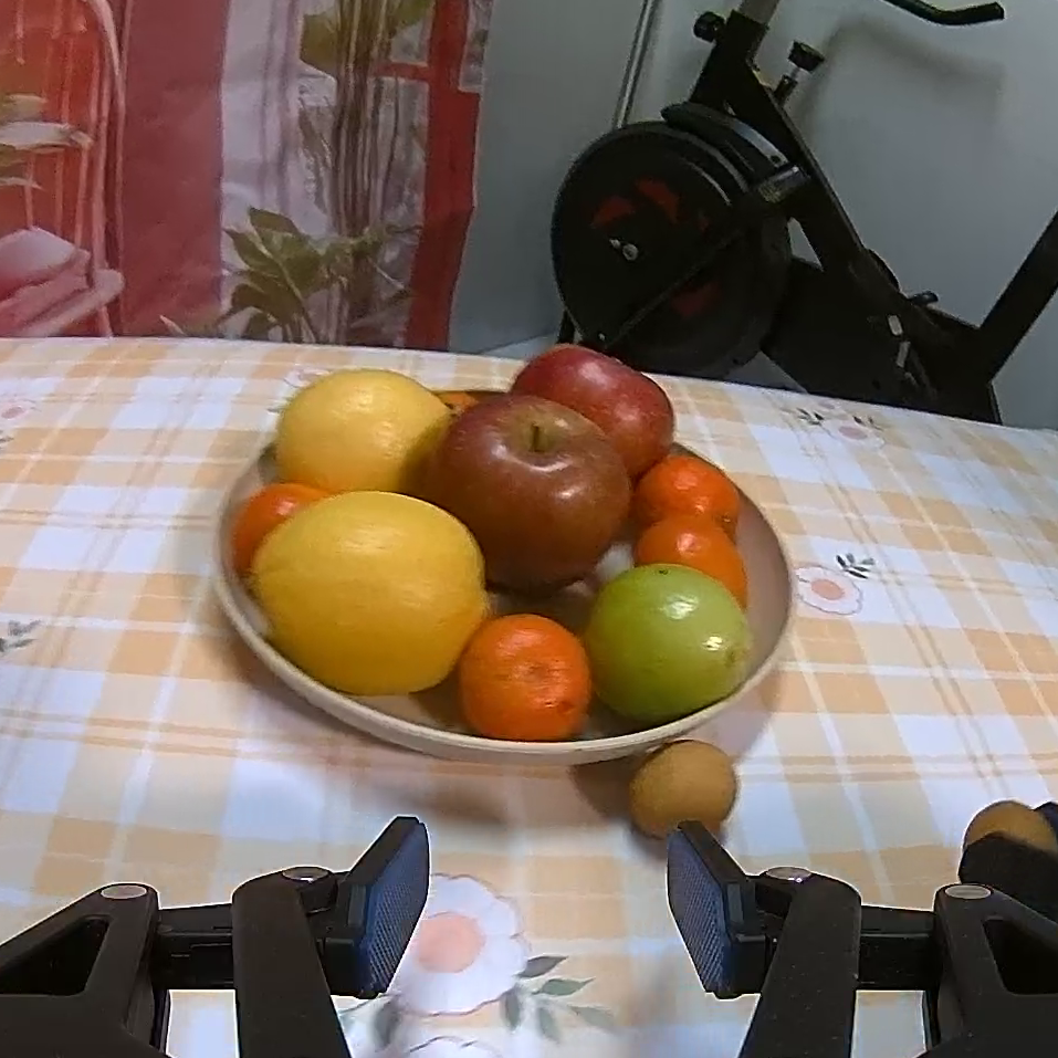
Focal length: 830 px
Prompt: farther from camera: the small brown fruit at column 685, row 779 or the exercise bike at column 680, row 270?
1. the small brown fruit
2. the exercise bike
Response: 2

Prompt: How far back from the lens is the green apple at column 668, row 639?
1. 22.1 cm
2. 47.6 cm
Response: 1

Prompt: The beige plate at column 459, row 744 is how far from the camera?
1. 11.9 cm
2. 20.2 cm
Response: 2

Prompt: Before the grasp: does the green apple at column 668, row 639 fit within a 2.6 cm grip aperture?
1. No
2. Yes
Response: 1

